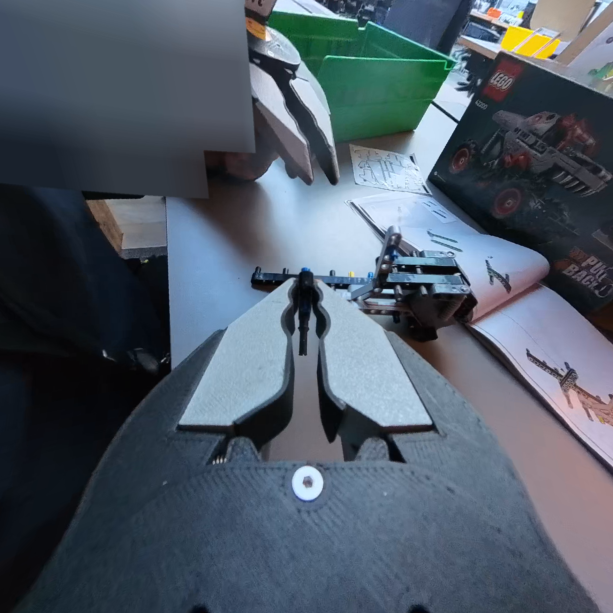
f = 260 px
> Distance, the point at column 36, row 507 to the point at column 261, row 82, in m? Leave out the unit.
0.303
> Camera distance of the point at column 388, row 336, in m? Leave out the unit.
0.094
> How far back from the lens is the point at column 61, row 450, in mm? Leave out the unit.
158
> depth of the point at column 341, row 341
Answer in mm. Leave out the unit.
91
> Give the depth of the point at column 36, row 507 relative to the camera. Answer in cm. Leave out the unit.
14.3
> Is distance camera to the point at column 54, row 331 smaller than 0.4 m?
Yes.
